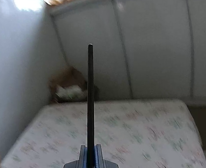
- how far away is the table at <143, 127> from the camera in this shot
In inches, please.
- about 16.7 inches
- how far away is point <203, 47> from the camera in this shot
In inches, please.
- about 28.5 inches
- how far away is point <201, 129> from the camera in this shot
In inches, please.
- about 28.8 inches
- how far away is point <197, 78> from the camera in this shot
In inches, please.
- about 31.9 inches
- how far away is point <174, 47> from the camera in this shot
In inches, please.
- about 30.9 inches
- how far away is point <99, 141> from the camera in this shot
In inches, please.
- about 16.3 inches
